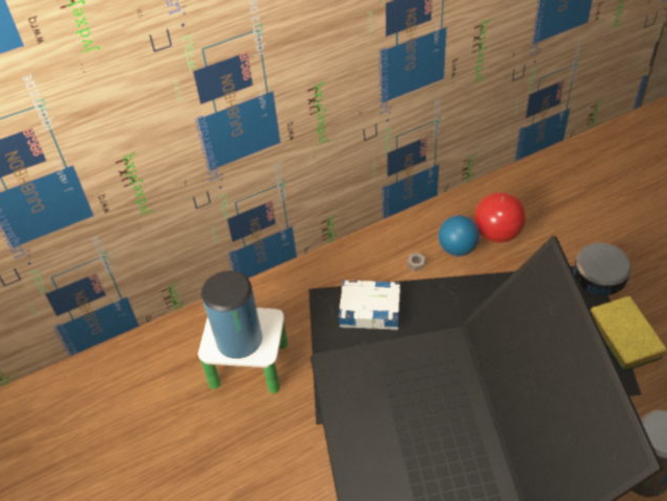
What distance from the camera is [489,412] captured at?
1.182 m

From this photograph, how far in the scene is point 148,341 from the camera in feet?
4.289

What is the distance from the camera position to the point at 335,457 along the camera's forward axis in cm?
115.3

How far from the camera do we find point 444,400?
1.197 m

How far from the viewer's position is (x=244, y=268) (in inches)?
67.45

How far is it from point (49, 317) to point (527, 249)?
0.852 metres

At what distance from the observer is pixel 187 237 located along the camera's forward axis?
5.160 ft

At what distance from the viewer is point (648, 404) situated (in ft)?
3.899

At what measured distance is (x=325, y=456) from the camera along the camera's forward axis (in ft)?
3.834

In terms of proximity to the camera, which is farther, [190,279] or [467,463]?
[190,279]

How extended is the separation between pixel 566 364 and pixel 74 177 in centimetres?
80.4

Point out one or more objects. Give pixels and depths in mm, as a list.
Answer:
- sponge [627, 334]: 1234 mm
- can [232, 314]: 1101 mm
- laptop [488, 404]: 1188 mm

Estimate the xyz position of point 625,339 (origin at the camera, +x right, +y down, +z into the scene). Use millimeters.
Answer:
(428, 131, 1228)

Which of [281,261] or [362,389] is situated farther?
[281,261]

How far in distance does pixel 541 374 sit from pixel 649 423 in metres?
0.148

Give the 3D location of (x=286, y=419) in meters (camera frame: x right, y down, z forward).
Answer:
(-0.067, 0.239, 1.209)

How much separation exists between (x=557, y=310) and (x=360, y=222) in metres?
0.734
